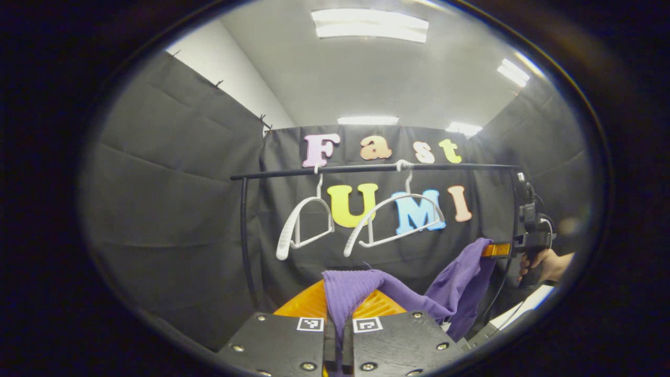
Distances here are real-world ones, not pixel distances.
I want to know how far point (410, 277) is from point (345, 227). about 0.544 m
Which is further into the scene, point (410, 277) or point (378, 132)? point (378, 132)
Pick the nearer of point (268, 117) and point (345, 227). point (345, 227)
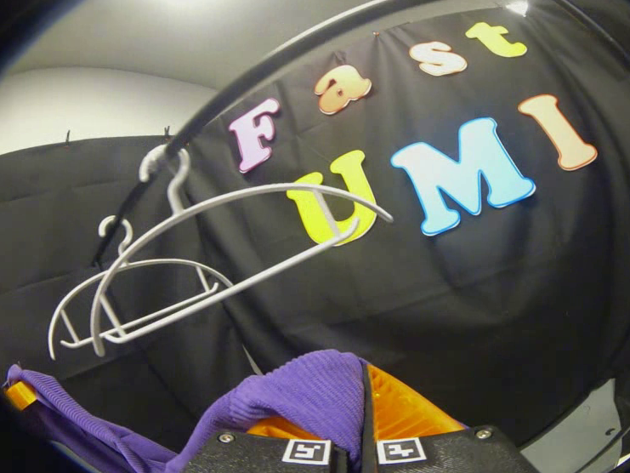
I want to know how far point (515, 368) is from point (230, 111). about 1.627 m
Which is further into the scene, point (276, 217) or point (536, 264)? point (276, 217)
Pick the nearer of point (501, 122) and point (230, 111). point (501, 122)
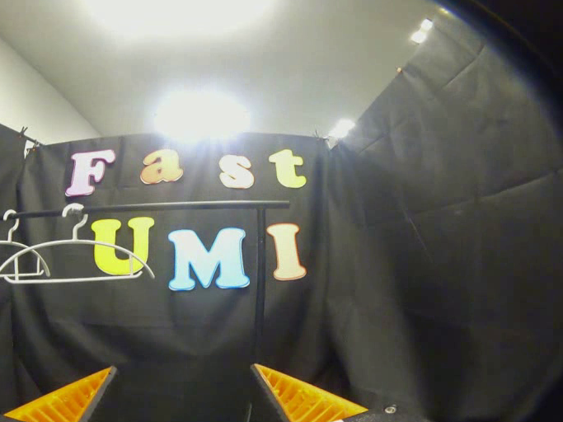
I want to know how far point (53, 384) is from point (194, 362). about 0.713 m
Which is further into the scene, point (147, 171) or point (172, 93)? point (172, 93)
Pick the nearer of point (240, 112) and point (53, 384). point (53, 384)
